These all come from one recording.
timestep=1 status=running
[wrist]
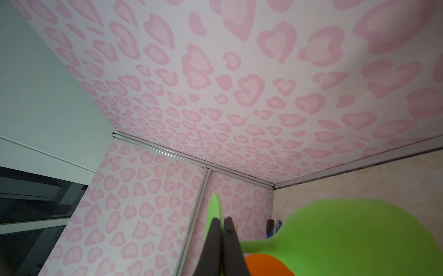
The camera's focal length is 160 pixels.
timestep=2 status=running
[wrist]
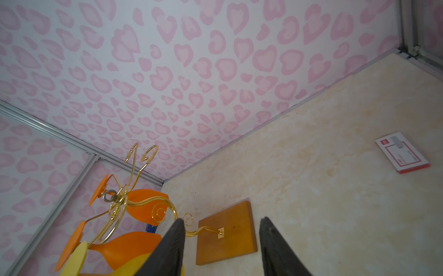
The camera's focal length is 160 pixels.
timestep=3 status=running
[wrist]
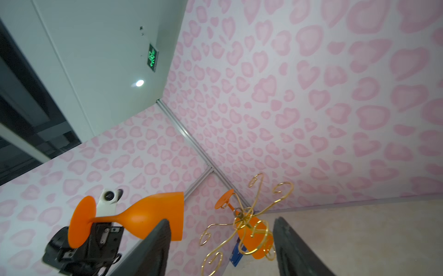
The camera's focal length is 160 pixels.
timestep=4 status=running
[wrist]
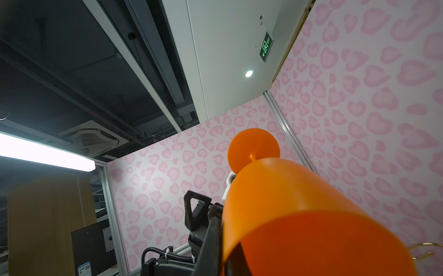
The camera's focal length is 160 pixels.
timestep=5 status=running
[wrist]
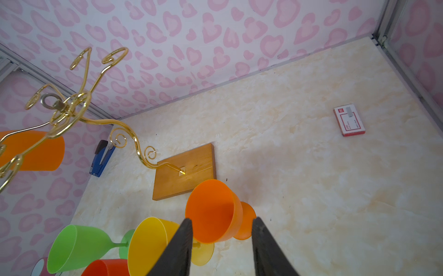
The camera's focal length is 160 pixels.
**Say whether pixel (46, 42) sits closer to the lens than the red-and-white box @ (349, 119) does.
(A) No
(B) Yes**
(A)

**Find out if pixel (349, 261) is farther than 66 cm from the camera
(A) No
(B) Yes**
(A)

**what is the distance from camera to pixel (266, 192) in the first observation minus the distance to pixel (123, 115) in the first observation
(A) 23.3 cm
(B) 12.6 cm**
(A)

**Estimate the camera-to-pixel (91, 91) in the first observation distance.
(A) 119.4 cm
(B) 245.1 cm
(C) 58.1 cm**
(C)

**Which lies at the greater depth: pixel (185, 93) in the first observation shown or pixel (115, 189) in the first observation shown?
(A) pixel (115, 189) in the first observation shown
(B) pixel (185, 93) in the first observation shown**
(A)

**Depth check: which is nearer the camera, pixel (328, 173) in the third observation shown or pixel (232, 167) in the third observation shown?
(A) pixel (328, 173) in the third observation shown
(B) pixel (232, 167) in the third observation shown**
(A)

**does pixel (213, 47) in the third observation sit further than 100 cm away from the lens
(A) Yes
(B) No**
(B)

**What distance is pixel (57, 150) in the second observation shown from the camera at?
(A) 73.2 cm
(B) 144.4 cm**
(A)

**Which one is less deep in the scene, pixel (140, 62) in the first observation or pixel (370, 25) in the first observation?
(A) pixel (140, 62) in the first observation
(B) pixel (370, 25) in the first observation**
(B)

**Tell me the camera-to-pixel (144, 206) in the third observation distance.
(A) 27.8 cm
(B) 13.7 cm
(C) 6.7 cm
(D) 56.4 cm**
(A)

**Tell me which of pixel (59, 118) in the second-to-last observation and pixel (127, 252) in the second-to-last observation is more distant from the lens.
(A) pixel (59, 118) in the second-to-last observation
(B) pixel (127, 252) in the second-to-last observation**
(A)

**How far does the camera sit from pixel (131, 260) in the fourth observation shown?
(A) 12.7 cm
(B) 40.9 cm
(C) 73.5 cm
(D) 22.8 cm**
(C)

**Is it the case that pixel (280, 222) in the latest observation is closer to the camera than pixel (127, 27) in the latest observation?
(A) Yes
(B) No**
(A)

